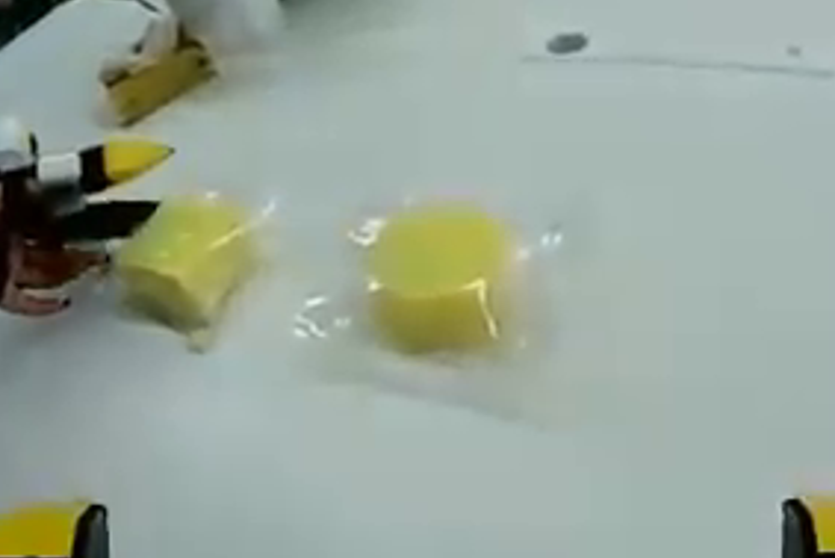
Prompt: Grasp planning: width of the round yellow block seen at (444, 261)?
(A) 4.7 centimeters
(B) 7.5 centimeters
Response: B

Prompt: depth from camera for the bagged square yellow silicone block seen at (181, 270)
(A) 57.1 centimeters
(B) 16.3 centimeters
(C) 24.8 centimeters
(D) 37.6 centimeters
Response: D

